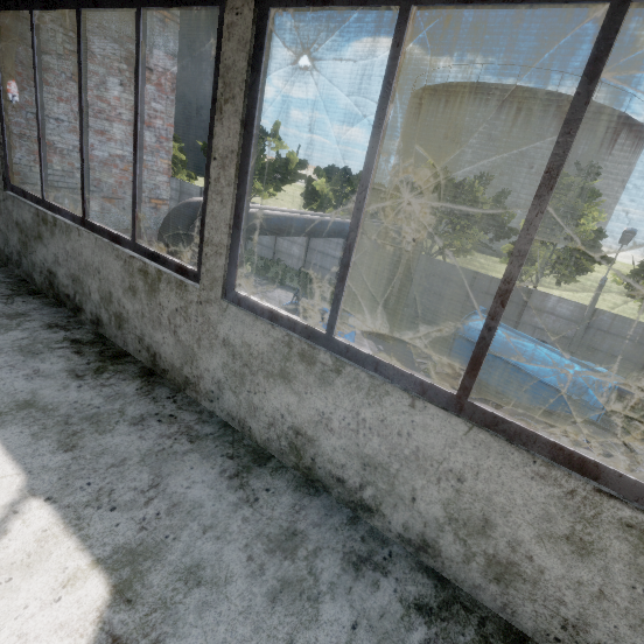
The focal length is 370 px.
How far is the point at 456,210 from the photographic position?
21.7m

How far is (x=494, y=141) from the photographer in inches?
2885

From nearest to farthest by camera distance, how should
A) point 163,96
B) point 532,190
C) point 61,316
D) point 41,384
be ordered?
point 41,384 → point 61,316 → point 163,96 → point 532,190

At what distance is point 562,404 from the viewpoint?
11371mm

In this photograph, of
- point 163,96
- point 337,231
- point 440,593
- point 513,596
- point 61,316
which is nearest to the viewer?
point 513,596

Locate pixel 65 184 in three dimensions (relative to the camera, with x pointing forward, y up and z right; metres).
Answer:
(7.30, 2.53, -4.74)

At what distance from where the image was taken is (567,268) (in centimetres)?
2193

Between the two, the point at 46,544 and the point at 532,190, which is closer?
the point at 46,544

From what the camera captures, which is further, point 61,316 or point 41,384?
point 61,316

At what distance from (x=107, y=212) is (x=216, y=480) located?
7.79 m

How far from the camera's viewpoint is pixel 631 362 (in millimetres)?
16774

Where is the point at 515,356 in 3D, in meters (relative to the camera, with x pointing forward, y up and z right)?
(12.87, -1.24, 6.87)

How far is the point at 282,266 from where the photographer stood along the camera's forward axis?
25.4 metres

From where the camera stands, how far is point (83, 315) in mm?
3416

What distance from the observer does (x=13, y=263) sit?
4.13 metres

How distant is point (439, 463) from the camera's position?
1.64m

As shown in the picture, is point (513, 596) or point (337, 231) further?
point (337, 231)

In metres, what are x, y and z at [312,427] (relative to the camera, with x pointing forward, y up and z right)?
(2.06, -0.59, -0.05)

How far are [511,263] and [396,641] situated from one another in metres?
1.55

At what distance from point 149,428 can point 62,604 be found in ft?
3.33

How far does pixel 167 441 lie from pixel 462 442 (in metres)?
1.66

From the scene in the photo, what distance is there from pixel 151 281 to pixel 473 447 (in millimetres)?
2335

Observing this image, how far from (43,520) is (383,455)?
1522mm
